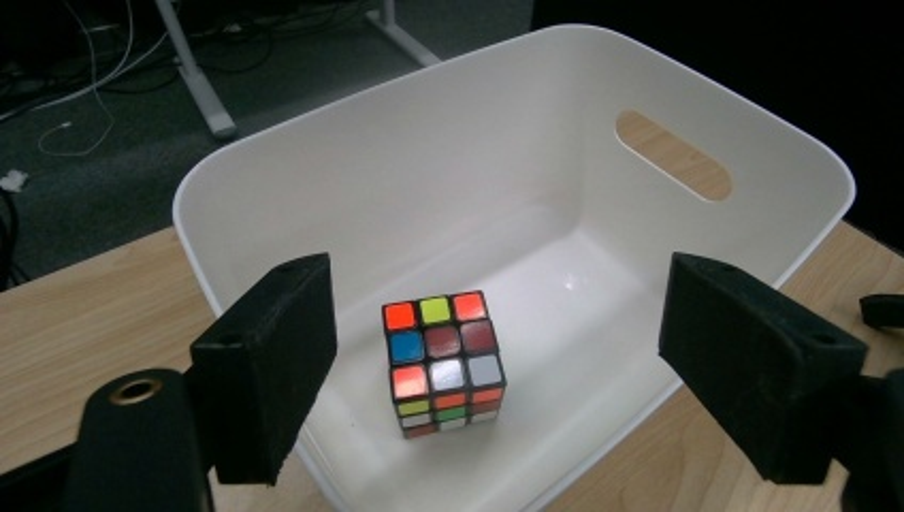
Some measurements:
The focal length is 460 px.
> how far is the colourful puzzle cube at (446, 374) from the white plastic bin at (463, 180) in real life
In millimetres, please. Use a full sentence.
The distance separating the white plastic bin at (463, 180) and the colourful puzzle cube at (446, 374) is roughly 137 millimetres.
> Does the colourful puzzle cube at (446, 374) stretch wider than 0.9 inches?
yes
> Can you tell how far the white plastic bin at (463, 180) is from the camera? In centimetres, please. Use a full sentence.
The white plastic bin at (463, 180) has a depth from the camera of 31.0 centimetres.
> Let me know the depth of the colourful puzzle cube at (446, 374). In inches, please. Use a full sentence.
The range from the camera to the colourful puzzle cube at (446, 374) is 8.9 inches.
